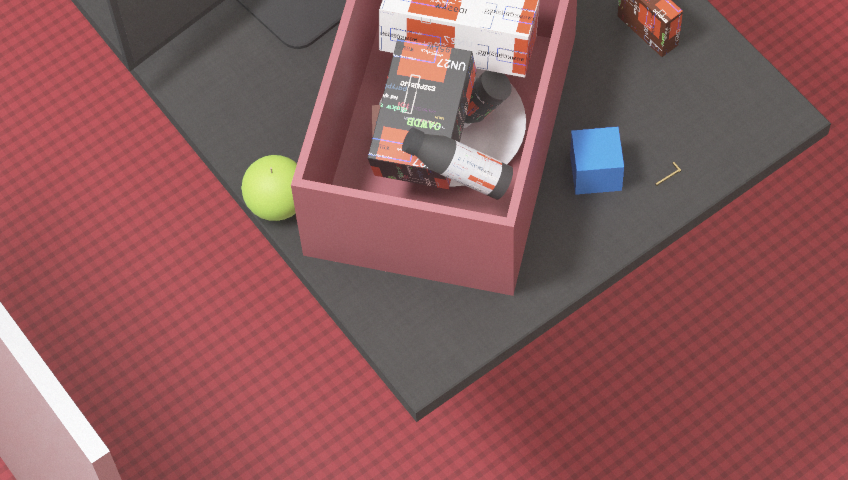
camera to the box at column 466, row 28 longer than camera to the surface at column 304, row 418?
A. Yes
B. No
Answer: B.
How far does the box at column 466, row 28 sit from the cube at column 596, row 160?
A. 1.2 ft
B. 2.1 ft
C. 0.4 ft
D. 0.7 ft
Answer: D.
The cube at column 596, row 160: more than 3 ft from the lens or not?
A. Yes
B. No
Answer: A.
